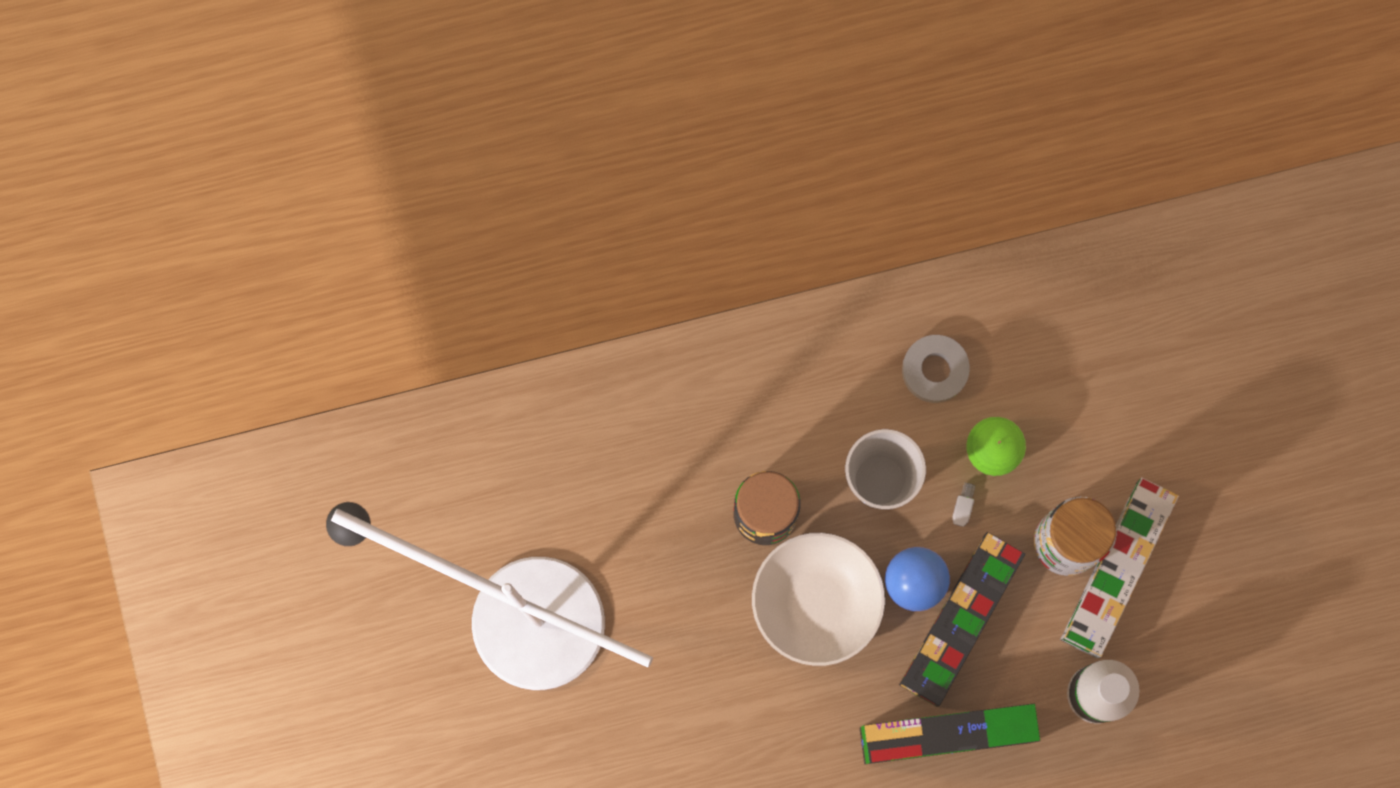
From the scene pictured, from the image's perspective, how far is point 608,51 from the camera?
3.890 meters

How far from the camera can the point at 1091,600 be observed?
3.032 metres

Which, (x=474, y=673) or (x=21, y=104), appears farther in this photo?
(x=21, y=104)

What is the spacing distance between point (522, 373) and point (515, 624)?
269 millimetres

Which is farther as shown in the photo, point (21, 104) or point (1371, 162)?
point (21, 104)

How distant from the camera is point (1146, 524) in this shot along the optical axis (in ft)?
9.985

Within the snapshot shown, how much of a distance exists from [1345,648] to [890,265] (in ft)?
3.266

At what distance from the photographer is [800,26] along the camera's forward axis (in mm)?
3894

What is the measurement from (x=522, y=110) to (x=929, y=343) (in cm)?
97.8

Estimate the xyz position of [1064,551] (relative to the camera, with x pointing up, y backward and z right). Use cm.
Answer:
(-15.9, -294.0, 36.8)

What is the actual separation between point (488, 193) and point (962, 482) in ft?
3.349

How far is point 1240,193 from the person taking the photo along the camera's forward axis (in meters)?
3.132

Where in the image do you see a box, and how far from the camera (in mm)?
[949,733], 2962 mm

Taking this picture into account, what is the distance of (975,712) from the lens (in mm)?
2965

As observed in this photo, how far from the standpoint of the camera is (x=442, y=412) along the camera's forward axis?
10.170ft

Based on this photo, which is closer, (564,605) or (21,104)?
(564,605)

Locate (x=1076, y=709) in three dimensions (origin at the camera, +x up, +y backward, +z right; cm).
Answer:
(-32.8, -302.2, 39.1)

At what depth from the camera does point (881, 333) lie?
10.207 feet
